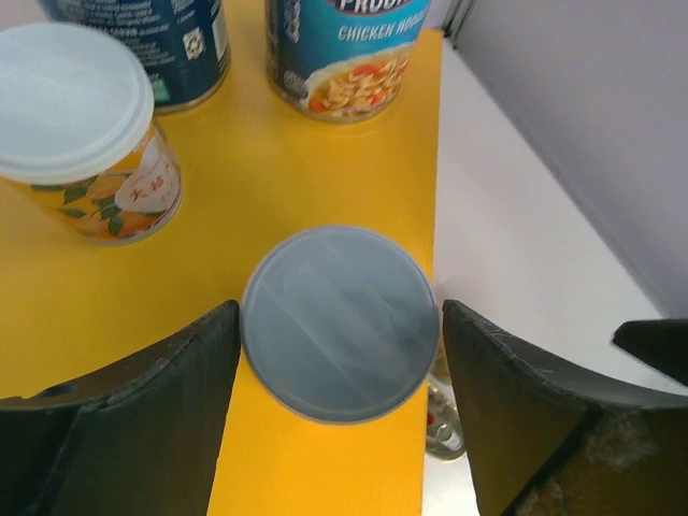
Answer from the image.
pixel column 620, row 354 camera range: 61 cm.
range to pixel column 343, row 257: 15 cm.
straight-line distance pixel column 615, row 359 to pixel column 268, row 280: 64 cm.
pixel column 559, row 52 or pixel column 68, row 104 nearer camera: Pixel column 68, row 104.
